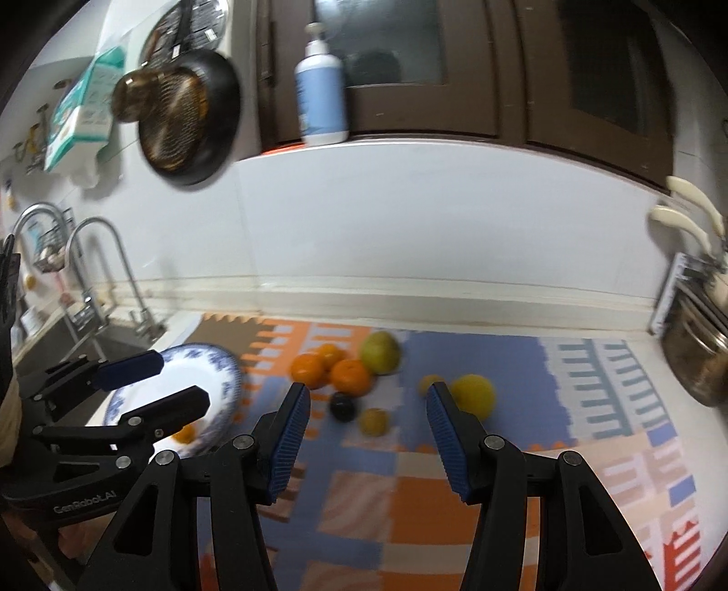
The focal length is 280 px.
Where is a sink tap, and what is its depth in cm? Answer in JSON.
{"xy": [148, 327], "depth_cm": 39.9}
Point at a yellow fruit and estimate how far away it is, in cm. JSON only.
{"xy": [473, 393], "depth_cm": 23.4}
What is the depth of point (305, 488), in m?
0.20
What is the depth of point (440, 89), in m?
0.29
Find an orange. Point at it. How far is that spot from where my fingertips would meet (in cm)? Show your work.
Where the fingertips would meet: at (370, 390), depth ~ 12.9 cm
Orange: at (350, 376), depth ~ 27.8 cm
Forward = object depth - fingertip depth = 27.8 - 12.9 = 14.9 cm
Right of the fingertips ~ -1.9 cm
Down from the fingertips ~ 2.7 cm
Straight-line distance = sqrt(forward**2 + right**2 + down**2) = sqrt(14.9**2 + (-1.9)**2 + 2.7**2) = 15.3 cm
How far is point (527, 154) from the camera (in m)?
0.26
